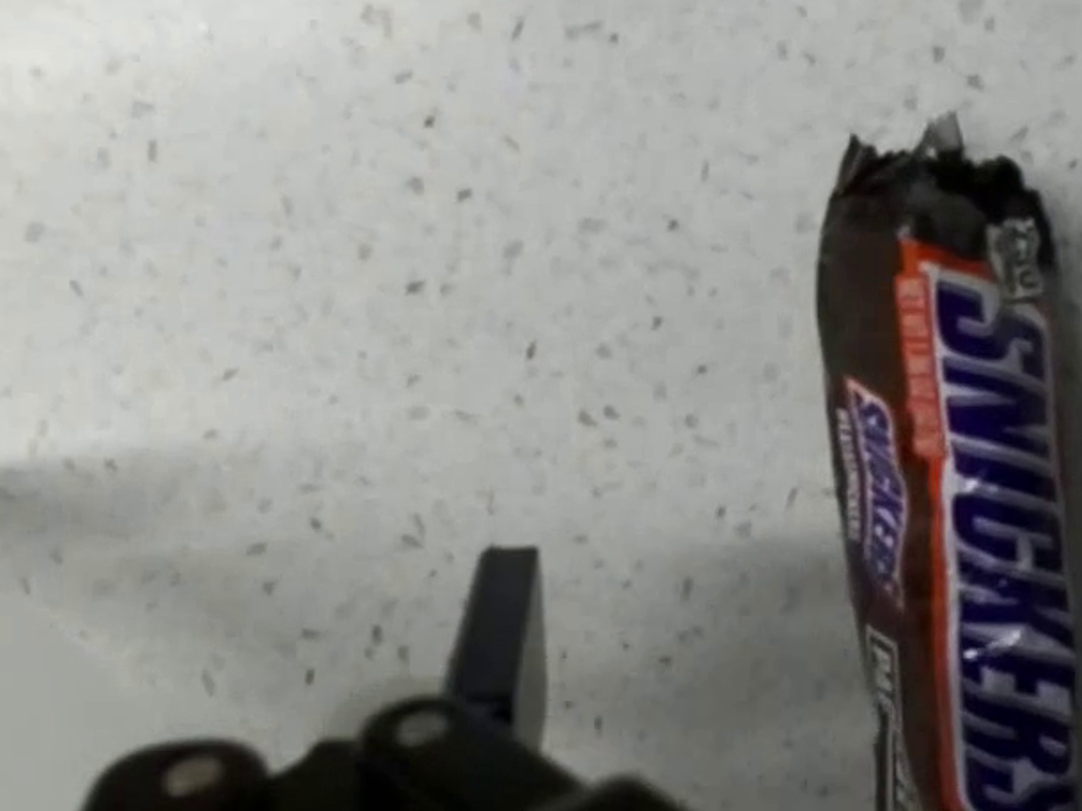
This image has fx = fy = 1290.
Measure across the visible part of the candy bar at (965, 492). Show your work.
Actual span ≈ 3.2 cm
Edges: (836, 499), (1059, 487)
Apparent span = √((1059 − 836)² + (499 − 487)²) = 223 px
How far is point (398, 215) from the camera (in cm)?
20.0
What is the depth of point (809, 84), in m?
0.189
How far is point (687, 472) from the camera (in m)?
0.201
